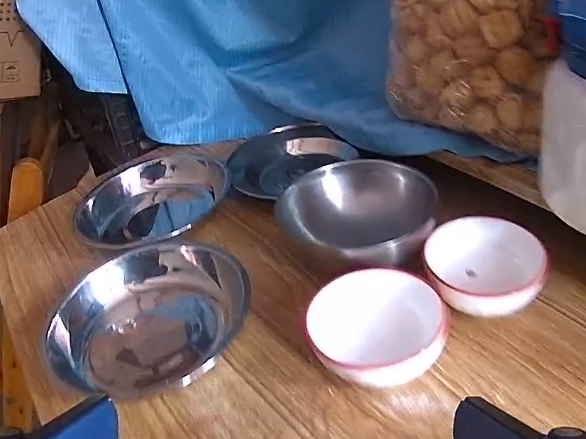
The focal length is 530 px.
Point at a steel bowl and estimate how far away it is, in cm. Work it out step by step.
Pixel: (363, 211)
Edge pixels: (277, 219), (435, 209)
Size in pixels = √((435 − 277)² + (219 − 209)²) = 158 px
Real size ≈ 11.9 cm
Distance = focal length × real size ÷ size in pixels = 530 × 11.9 ÷ 158 = 39.9 cm
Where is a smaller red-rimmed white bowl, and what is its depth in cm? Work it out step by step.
Pixel: (379, 323)
Edge pixels: (306, 328), (448, 328)
Size in pixels = 448 − 306 = 142 px
Real size ≈ 8.7 cm
Distance = focal length × real size ÷ size in pixels = 530 × 8.7 ÷ 142 = 32.5 cm
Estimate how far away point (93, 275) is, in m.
0.414
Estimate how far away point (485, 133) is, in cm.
36.7
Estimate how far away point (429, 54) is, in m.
0.369
